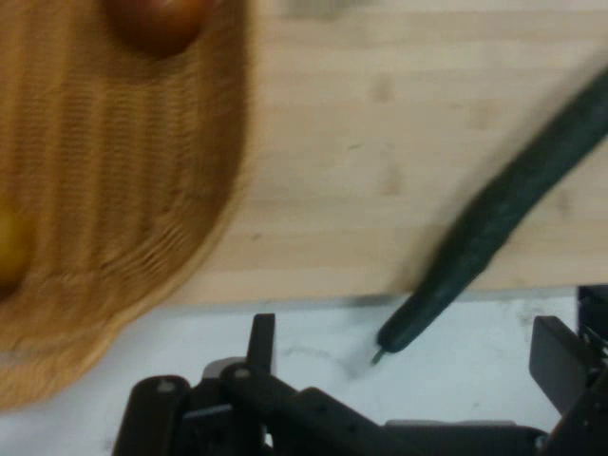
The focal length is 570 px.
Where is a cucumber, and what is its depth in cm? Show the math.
Position in the image: (504, 219)
Endpoints: (477, 195), (514, 229)
Apparent size = sqrt((514 - 477)^2 + (229 - 195)^2) = 50 px
Physical size: about 3.6 cm
Depth = focal length * physical size / apparent size = 570 * 3.6 / 50 = 41.0 cm
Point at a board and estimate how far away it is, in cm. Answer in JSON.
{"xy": [380, 142], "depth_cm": 42.2}
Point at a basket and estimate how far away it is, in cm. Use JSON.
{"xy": [113, 237], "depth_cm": 38.0}
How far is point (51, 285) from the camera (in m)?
0.370
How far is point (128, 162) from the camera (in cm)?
39.1
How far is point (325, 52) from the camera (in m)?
0.432
